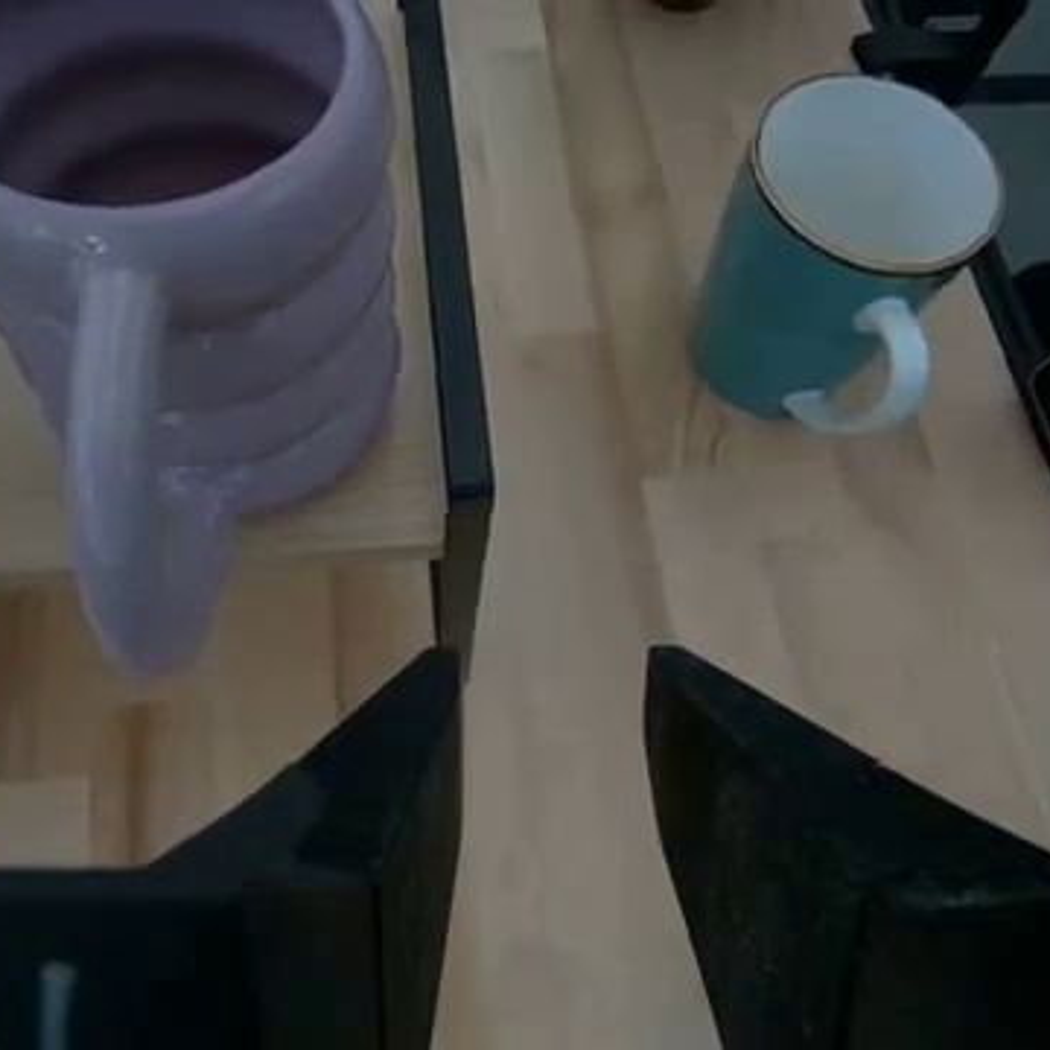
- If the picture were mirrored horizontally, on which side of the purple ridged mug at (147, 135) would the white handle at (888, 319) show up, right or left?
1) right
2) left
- 2) left
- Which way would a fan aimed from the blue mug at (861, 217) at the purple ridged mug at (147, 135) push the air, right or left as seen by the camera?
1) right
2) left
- 2) left
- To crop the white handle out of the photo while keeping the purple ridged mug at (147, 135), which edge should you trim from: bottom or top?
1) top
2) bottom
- 2) bottom
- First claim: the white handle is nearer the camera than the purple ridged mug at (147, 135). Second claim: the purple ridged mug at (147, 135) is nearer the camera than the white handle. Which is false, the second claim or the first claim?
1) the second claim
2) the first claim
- 2) the first claim
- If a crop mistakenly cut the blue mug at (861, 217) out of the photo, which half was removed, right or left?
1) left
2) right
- 2) right
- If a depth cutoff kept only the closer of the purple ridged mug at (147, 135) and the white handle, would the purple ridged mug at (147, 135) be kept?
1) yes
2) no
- 1) yes
